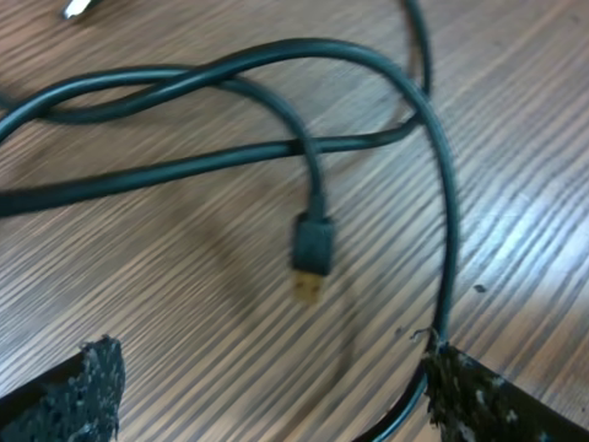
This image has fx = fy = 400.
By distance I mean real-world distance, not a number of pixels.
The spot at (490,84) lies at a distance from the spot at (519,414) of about 19.5 centimeters.
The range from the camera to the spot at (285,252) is 17.1 centimeters.
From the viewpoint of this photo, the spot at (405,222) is 19.1 centimeters away.
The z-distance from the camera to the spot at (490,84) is 21.5 centimeters.
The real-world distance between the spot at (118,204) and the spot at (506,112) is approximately 20.0 centimeters.
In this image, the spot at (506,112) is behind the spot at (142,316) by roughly 6.6 centimeters.
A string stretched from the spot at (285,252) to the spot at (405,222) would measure 6.1 centimeters.
